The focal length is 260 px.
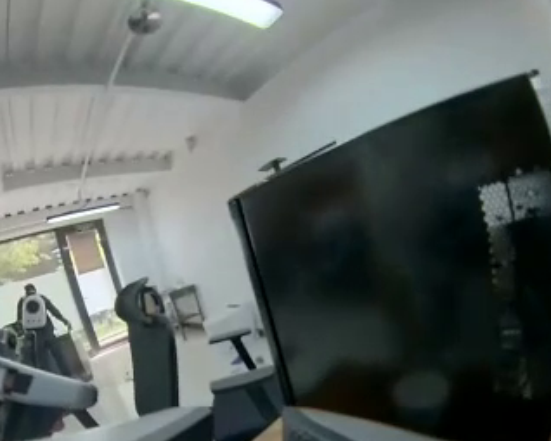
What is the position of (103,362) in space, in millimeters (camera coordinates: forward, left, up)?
(3477, 3015, -2351)

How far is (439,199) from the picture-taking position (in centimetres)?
21.8

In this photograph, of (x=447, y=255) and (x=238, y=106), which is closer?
(x=447, y=255)

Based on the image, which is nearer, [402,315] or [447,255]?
[447,255]

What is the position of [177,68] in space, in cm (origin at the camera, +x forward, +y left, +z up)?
(232.7, 87.5, 148.9)

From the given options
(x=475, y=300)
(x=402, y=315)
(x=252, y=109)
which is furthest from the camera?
(x=252, y=109)

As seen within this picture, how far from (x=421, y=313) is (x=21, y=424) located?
40.6 centimetres

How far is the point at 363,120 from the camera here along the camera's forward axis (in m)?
2.018

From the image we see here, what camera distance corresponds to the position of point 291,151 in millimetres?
2508

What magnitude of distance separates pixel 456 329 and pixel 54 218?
4.546 m

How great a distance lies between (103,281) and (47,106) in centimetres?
333.7

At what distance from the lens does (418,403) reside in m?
0.227

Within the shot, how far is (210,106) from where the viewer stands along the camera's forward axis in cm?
305.2

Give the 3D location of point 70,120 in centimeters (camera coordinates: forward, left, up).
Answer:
(223.2, 202.5, 114.9)

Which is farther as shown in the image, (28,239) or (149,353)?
(28,239)

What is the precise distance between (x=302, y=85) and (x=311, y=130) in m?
0.445

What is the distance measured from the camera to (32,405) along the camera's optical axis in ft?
0.436

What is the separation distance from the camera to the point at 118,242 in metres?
4.464

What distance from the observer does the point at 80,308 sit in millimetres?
3727

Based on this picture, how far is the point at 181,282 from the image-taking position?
4.279 meters

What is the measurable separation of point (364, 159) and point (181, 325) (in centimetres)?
469.2

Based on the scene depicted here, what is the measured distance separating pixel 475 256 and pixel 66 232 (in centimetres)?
533.1

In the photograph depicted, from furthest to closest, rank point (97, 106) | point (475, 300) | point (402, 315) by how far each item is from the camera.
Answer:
1. point (97, 106)
2. point (402, 315)
3. point (475, 300)
